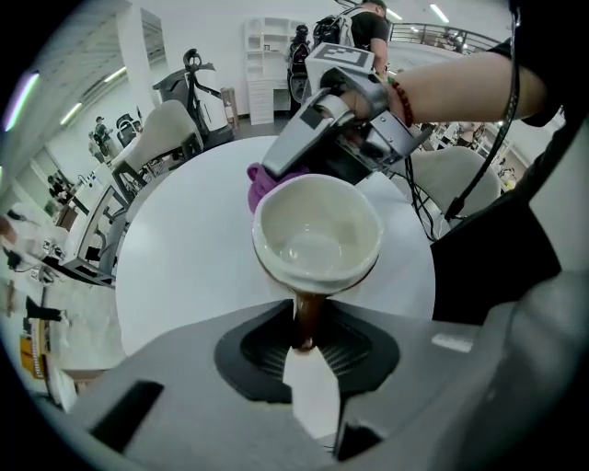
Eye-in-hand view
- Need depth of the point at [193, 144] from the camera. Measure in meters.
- 0.46 meters
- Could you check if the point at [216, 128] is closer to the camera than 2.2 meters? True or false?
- true
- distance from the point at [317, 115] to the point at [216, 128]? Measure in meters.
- 2.04 meters
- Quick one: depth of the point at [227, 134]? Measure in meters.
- 1.52 meters
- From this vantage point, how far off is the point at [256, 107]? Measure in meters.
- 1.79 meters
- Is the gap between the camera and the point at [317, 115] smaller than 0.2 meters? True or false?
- true
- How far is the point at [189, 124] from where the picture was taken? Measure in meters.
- 0.46 meters
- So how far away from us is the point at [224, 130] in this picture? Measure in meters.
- 1.44 meters
